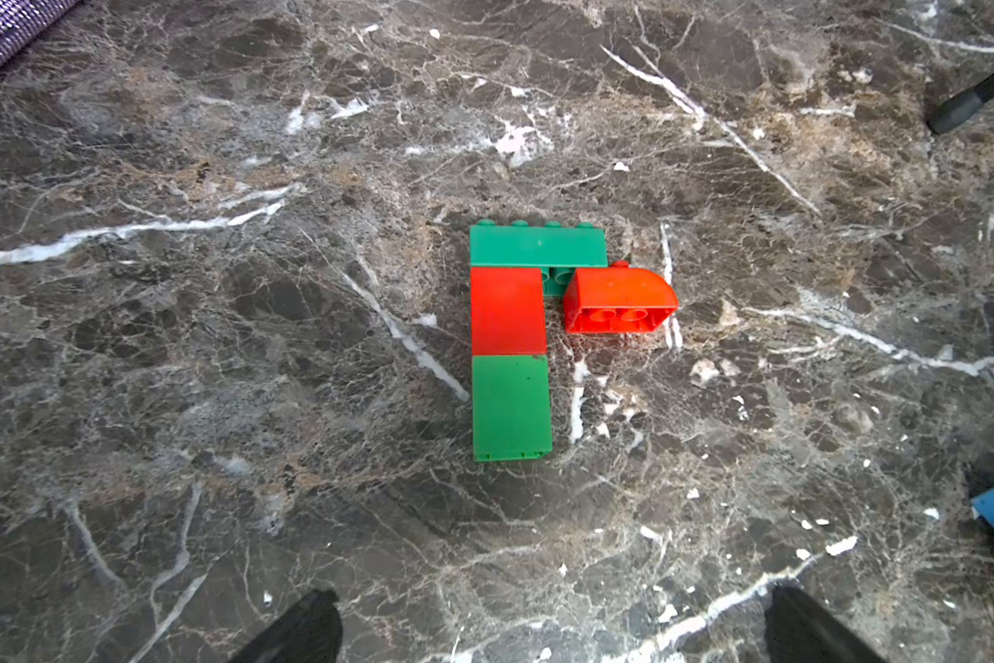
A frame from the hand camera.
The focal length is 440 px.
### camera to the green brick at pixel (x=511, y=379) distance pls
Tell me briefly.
From the lens, the green brick at pixel (x=511, y=379) is about 18.2 cm away.

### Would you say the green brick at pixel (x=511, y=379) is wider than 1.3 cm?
Yep.

